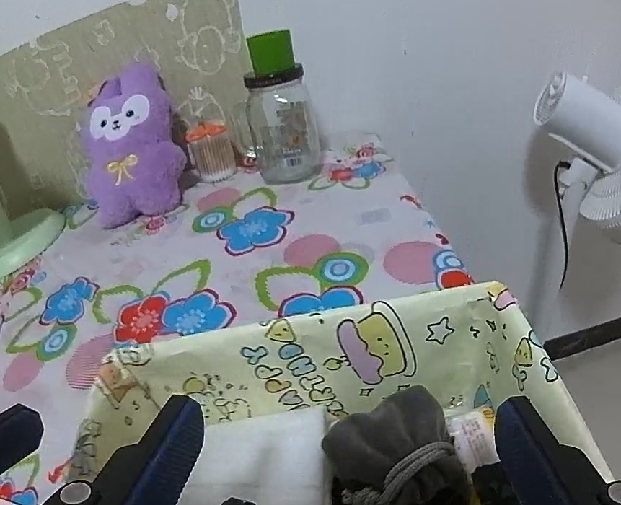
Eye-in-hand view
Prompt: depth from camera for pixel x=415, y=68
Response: 0.63 metres

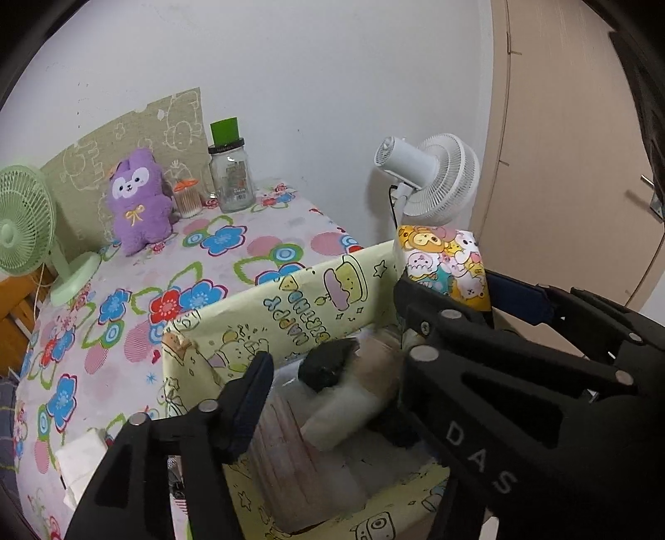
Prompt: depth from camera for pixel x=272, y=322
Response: 0.17 metres

